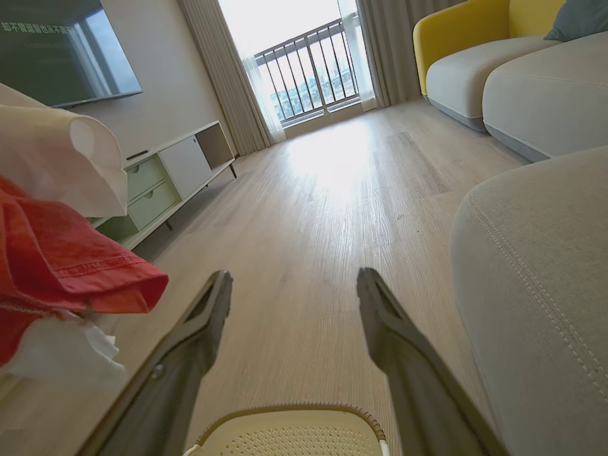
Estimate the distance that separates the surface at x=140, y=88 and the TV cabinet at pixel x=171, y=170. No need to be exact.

0.8 meters

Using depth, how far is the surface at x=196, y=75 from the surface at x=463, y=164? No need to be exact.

2.7 meters

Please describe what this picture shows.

The picture shows a living room with a light wood-look floor, a pale sofa with a yellow section on the right, a low cabinet beneath a wall-mounted television on the left, a bright curtained window at the far end, and two gripper fingers in the foreground beside red and white fabric-like items.

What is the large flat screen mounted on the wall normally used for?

It is normally used for watching programmes, films and other video content.

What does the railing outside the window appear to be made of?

Dark-coloured metal.

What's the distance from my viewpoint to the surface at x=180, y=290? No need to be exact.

1.2 meters

